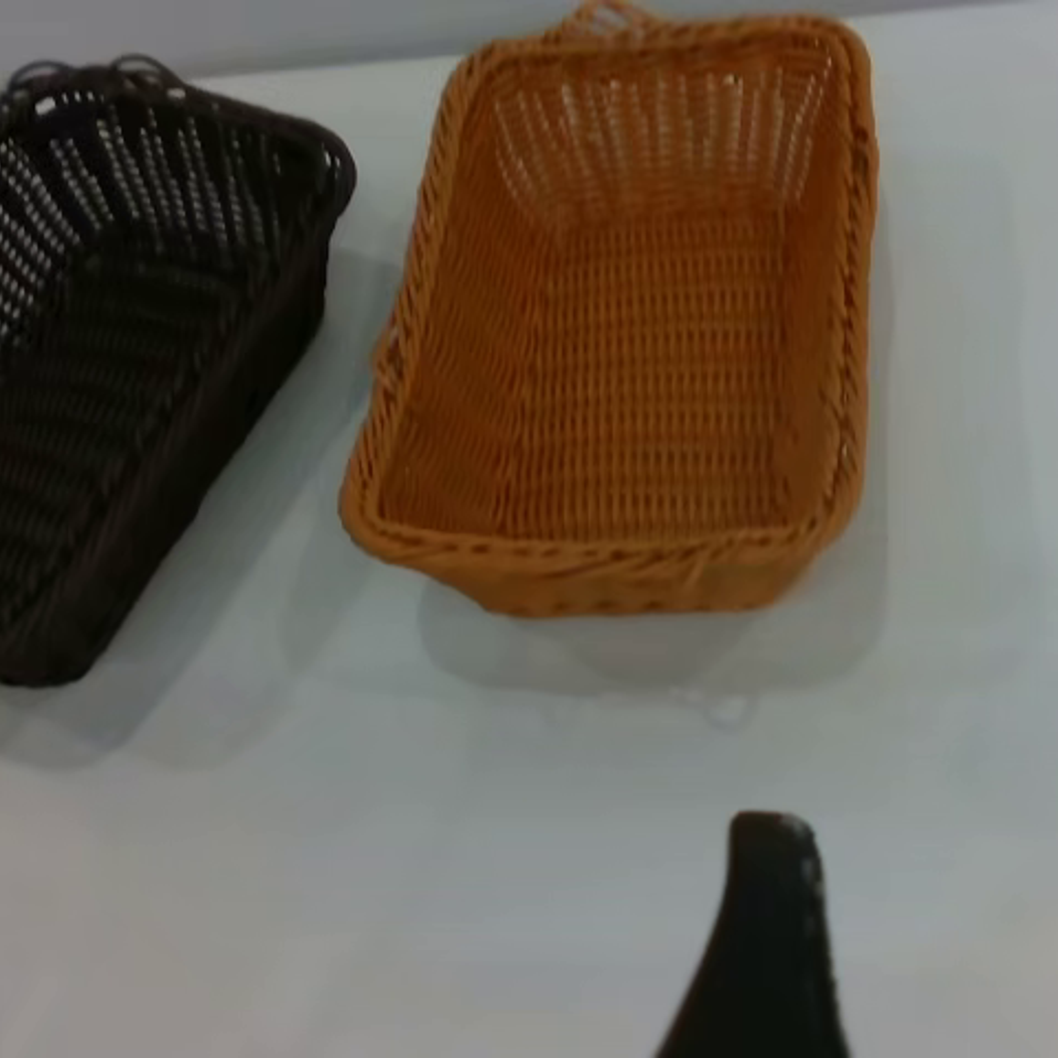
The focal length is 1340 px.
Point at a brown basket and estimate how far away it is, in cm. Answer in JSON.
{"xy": [633, 333], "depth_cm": 63.4}
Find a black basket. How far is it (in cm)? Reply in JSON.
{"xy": [113, 366], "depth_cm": 67.6}
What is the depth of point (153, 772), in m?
0.556
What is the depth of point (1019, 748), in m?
0.496
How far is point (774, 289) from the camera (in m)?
0.636
